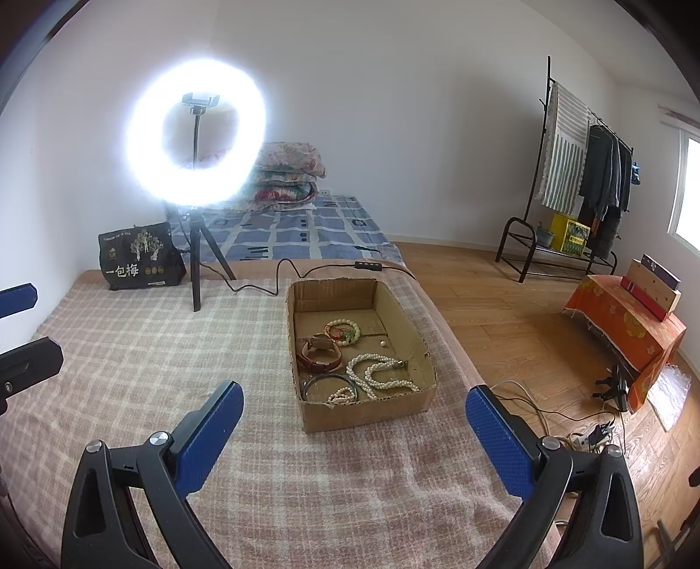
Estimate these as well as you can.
Taking 0.23 metres as the threshold, is the point at (208,338) beyond it from the camera? Reply YES or NO. YES
Identify whichever of the tripod at (194,145) and the black printed bag at (140,256) lies farther from the camera. the black printed bag
From where this photo was taken, how far away is the shallow cardboard box at (362,412)? Report lengths in meters. ~0.280 metres
What's the as-the-crow-flies distance from the checked blanket at (153,350) to the brown leather watch at (319,352)? Report lengths in meters. ~0.289 metres
